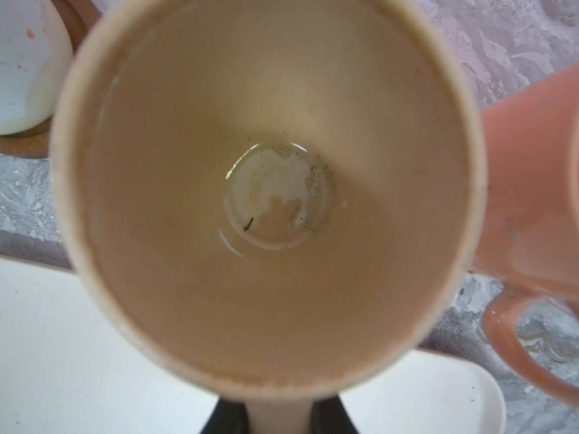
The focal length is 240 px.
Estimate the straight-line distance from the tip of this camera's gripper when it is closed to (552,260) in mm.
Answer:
99

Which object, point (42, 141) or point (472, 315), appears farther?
point (472, 315)

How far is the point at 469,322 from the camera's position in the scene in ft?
0.598

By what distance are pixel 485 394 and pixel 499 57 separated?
0.223 metres

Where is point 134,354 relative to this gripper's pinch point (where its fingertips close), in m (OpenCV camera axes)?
(-0.096, 0.035, 0.060)

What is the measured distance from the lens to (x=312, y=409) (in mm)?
62

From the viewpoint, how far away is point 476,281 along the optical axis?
0.182 m

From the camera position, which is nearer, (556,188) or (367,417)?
(556,188)

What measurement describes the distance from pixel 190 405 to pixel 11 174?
0.181m

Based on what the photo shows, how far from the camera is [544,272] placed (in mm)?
91

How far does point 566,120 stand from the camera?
0.076 m

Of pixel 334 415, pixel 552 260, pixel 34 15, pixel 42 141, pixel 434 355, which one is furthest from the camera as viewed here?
pixel 434 355

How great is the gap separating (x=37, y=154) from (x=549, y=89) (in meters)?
0.251

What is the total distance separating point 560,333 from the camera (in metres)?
0.190

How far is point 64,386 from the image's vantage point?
0.496 feet

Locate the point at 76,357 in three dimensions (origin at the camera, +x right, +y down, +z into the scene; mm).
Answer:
(-137, 84, 152)

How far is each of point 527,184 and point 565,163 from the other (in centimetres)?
1.1

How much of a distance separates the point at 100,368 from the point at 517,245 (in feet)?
0.752

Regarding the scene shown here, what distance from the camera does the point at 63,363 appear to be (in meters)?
0.151

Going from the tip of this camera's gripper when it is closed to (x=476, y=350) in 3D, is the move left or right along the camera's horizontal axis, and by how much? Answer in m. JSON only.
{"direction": "right", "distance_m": 0.139}

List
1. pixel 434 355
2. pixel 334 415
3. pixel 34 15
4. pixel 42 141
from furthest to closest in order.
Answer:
pixel 434 355, pixel 42 141, pixel 34 15, pixel 334 415

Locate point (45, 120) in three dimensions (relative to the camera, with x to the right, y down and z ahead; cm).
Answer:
(-14.7, -5.4, 13.9)

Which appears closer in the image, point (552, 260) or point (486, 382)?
point (552, 260)

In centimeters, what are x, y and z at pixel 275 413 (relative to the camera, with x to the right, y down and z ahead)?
(-0.3, 4.5, 6.1)

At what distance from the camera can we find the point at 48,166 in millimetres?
150

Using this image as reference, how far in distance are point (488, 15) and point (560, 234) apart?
0.604ft

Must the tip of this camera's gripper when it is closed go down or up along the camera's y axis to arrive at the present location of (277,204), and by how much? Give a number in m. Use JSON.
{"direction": "up", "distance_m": 0.055}
